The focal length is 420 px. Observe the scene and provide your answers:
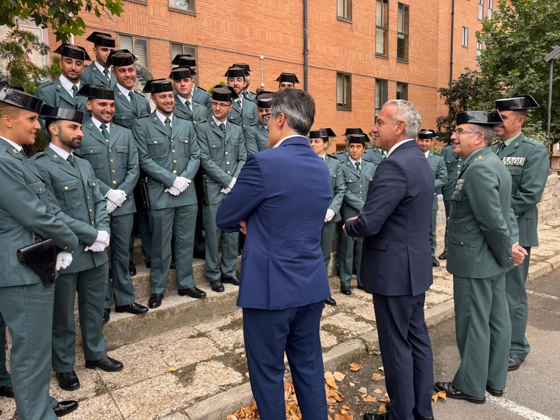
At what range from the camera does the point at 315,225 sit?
241 cm

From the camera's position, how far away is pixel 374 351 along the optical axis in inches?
164

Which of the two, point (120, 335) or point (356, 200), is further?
point (356, 200)

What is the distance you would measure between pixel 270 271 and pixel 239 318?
8.45 feet

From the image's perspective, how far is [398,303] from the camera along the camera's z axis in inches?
112

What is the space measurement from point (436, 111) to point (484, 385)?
19062 mm

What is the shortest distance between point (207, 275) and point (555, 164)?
28.0 meters

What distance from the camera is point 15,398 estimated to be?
8.64ft

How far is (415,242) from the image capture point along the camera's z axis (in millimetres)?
2812

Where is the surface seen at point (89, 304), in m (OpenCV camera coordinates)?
(-1.56, 0.77, 3.44)

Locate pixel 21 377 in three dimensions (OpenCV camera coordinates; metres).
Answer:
(-1.62, 1.05, 2.63)

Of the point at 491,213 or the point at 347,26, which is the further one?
the point at 347,26

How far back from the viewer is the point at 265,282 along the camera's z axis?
2301 mm

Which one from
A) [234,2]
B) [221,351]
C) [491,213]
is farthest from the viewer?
[234,2]

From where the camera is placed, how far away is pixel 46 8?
4.60m

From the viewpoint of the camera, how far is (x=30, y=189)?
8.64 ft

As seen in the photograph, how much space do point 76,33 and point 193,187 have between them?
2064 mm

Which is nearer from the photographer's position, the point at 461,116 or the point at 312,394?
the point at 312,394

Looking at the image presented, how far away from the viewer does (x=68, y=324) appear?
10.6 ft

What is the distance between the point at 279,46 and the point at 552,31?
810cm

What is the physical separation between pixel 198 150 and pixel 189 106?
0.70 metres

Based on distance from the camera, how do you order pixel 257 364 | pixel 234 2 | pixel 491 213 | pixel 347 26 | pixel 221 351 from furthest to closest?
pixel 347 26 → pixel 234 2 → pixel 221 351 → pixel 491 213 → pixel 257 364

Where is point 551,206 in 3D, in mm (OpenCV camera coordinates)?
(7244, -98, 11188)
